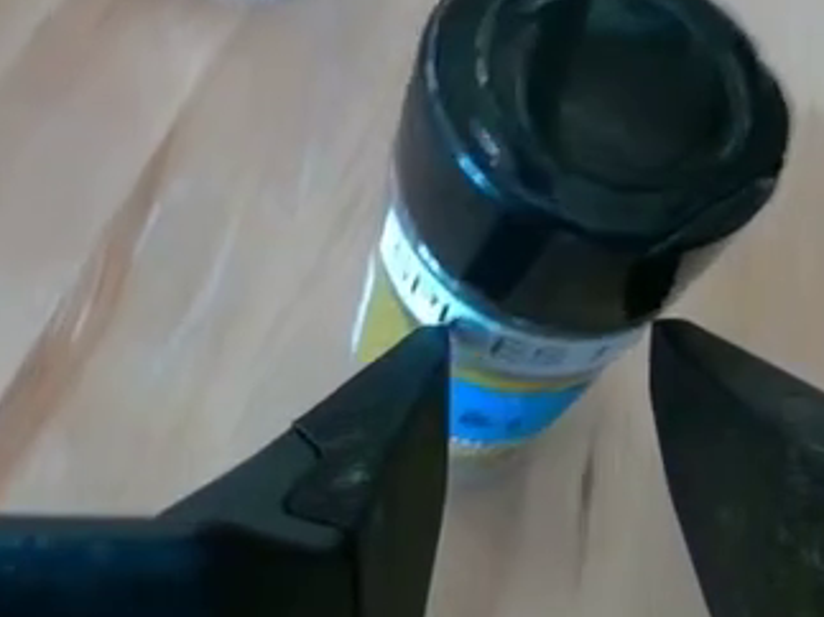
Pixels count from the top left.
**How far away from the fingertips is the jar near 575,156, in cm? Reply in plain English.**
The gap from the gripper tips to the jar near 575,156 is around 3 centimeters.

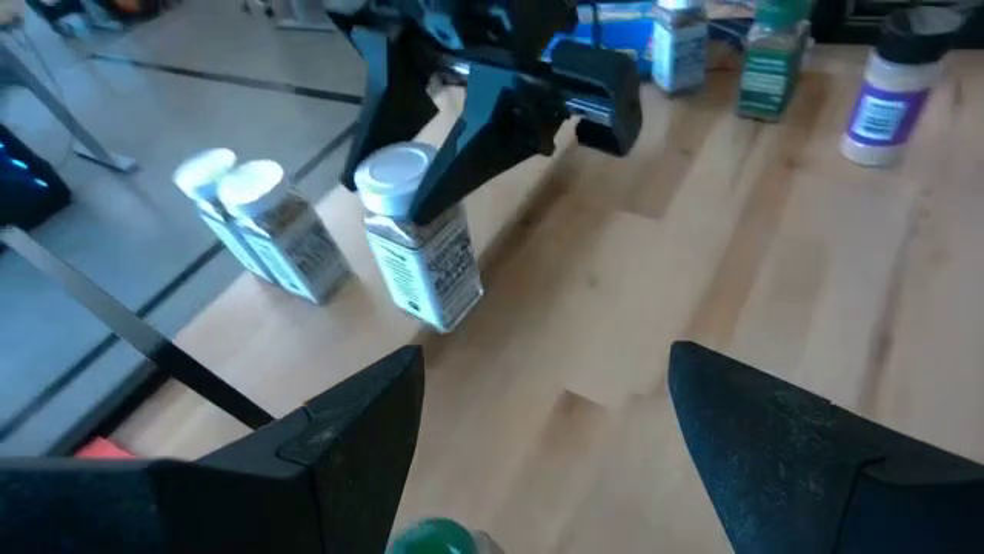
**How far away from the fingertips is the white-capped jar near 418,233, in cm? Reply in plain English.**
The gap from the gripper tips to the white-capped jar near 418,233 is around 16 centimeters.

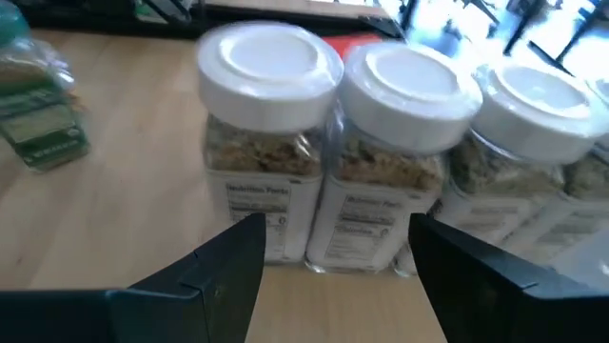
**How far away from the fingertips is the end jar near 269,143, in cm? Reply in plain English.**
The gap from the gripper tips to the end jar near 269,143 is around 4 centimeters.

